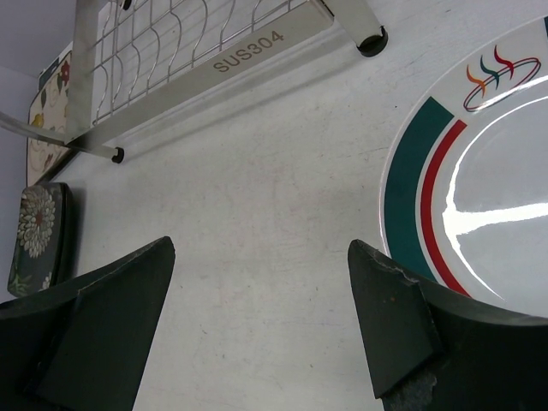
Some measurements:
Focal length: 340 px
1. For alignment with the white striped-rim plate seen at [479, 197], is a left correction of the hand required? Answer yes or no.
no
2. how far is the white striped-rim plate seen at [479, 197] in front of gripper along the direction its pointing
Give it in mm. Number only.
50
